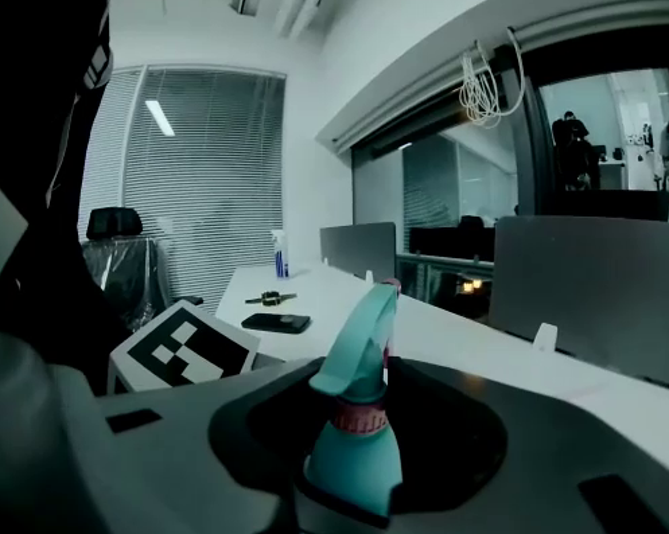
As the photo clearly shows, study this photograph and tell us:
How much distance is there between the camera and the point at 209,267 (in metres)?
1.423

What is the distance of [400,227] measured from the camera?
5.287 feet

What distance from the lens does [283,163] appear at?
147.9cm

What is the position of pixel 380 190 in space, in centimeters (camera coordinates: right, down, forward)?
(38.0, -65.2, 163.0)

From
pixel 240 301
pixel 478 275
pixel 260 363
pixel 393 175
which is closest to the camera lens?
pixel 260 363

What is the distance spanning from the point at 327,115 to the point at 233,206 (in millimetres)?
956

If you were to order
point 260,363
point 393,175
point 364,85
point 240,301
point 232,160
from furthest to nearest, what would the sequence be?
point 393,175 → point 232,160 → point 364,85 → point 240,301 → point 260,363

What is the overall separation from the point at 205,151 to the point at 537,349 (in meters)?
1.927

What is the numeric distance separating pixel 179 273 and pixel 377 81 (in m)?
1.742

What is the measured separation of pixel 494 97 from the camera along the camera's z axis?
1.564ft

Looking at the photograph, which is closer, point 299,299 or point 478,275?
point 299,299

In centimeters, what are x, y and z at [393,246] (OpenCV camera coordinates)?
(20.0, -6.8, 67.0)

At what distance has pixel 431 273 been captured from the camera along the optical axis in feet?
4.954

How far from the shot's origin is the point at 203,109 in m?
1.172

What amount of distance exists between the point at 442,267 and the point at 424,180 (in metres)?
0.656

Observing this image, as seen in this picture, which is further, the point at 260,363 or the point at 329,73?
the point at 329,73

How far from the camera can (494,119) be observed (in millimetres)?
506

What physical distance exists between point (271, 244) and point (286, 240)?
24.97 inches

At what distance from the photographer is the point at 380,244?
0.739 meters

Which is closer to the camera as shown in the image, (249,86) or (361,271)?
(361,271)

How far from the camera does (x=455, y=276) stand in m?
1.313

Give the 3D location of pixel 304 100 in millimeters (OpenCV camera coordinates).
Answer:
(-279, -1379, 1414)

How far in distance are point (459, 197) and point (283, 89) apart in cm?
162.0
